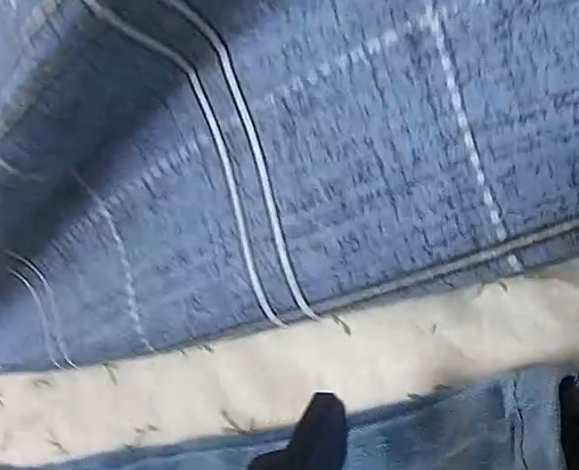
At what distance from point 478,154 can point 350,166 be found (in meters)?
0.039

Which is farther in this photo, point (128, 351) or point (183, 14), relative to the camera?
point (128, 351)

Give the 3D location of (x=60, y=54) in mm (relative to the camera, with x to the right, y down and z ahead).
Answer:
(-81, -59, 166)

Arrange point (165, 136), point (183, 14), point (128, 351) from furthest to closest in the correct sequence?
point (128, 351) > point (165, 136) > point (183, 14)

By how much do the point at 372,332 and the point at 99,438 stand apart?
0.536ft

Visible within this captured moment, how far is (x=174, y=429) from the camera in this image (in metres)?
0.226

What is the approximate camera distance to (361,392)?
0.177 metres

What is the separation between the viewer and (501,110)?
0.138m

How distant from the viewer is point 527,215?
0.144 meters

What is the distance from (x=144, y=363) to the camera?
9.98 inches

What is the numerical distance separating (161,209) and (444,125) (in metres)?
0.113

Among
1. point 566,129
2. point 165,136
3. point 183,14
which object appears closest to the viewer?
point 566,129

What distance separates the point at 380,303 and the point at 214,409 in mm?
87

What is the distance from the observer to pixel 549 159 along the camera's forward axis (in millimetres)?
135

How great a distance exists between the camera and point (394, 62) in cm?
14.7

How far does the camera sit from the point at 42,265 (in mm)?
250

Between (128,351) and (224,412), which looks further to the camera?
(128,351)

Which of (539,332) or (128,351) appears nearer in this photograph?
(539,332)

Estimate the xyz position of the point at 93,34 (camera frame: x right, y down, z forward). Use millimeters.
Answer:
(-65, -62, 158)

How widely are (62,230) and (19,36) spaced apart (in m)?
0.089

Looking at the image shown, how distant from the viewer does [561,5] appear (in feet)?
0.394

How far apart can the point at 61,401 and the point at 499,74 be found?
0.913 feet

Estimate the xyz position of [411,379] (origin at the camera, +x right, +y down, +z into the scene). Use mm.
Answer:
(38, 47, 168)
